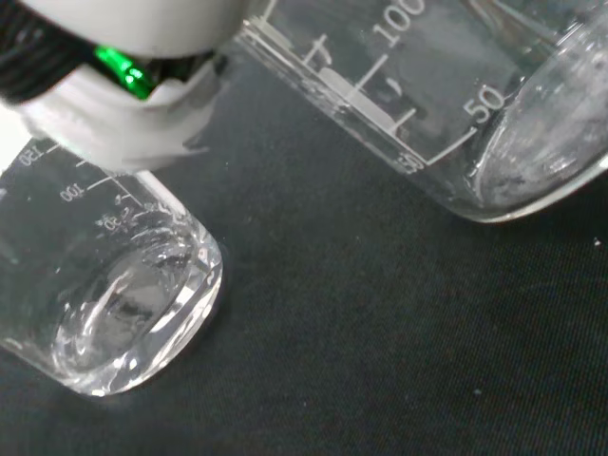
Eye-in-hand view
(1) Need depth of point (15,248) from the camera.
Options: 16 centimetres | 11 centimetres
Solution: 16 centimetres
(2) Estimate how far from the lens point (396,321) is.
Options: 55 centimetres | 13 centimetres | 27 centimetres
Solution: 13 centimetres
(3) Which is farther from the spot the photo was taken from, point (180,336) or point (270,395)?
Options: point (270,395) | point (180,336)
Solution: point (180,336)
